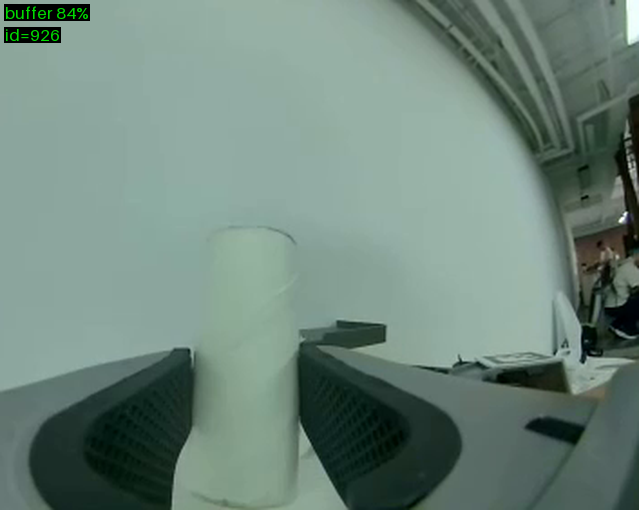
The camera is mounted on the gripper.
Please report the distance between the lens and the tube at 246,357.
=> ~11.0 cm
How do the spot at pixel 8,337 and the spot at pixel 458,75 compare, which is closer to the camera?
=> The spot at pixel 8,337
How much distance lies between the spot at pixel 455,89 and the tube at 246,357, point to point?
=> ~160.2 cm
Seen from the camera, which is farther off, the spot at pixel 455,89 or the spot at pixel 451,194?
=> The spot at pixel 455,89
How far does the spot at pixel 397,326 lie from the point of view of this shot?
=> ~54.2 cm
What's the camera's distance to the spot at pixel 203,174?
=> ~32.5 cm
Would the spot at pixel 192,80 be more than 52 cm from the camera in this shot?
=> No
